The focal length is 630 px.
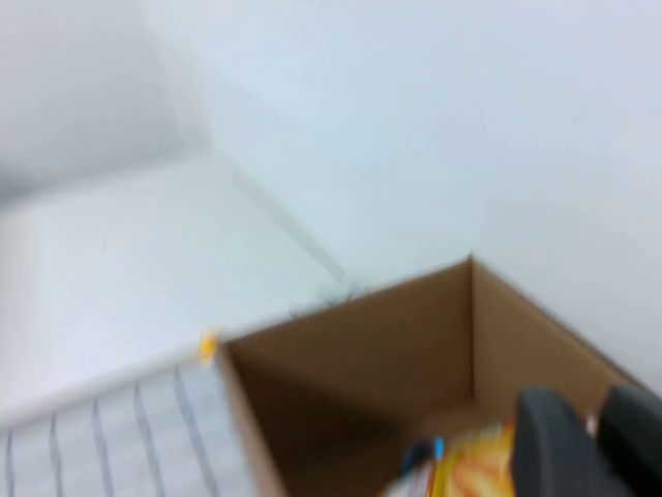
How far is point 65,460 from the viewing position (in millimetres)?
558

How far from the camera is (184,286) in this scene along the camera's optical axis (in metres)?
0.779

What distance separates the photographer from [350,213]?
2.197 ft

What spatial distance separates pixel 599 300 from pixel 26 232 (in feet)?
2.826

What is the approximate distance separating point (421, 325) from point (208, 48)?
592 millimetres

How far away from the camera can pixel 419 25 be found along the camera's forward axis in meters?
0.429

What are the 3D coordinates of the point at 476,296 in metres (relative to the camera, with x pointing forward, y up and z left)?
(0.475, -0.026, -0.111)

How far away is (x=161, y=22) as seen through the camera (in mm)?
1071

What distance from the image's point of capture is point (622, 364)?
38.0 centimetres

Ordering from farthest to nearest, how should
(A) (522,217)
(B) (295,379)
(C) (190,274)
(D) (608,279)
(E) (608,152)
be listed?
(C) (190,274) > (B) (295,379) > (A) (522,217) > (D) (608,279) > (E) (608,152)

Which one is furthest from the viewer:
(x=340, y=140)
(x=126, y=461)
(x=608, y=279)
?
(x=340, y=140)

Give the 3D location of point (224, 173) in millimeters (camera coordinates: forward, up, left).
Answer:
(1058, 150, 175)

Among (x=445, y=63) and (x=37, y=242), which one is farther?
(x=37, y=242)

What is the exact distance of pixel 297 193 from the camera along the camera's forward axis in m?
0.796

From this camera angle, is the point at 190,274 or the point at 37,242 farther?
the point at 37,242

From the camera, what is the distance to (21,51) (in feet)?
3.341

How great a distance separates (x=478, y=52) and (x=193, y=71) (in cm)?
72.9

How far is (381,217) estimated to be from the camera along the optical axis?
60.6 cm

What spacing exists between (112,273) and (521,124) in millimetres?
611

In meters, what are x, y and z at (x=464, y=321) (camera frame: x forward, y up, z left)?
(0.486, -0.046, -0.105)

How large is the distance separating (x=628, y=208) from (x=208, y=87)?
767 millimetres

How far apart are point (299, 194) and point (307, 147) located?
0.332ft

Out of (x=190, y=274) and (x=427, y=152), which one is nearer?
(x=427, y=152)
